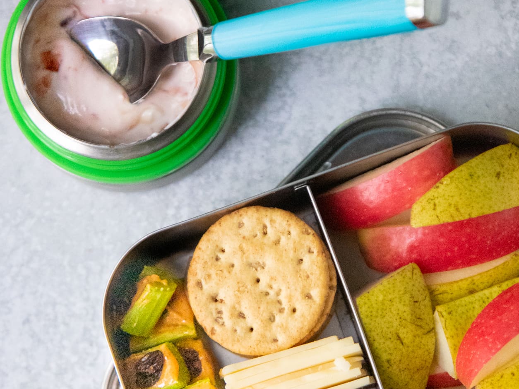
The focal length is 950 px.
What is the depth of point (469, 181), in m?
0.33
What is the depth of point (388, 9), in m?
0.29
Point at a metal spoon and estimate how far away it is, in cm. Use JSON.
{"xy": [261, 29], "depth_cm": 31.2}
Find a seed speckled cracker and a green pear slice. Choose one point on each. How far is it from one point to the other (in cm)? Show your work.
Seed speckled cracker: pixel (261, 280), depth ≈ 33.9 cm
Green pear slice: pixel (399, 334), depth ≈ 32.7 cm
Gap across the image ≈ 5.1 cm
Depth gap = 33.9 − 32.7 = 1.2 cm
Distance = √(gap across the image² + depth gap²) = √(5.1² + 1.2²) = 5.2 cm
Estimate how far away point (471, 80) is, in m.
0.37
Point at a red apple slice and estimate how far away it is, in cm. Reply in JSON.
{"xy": [446, 242], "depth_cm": 33.2}
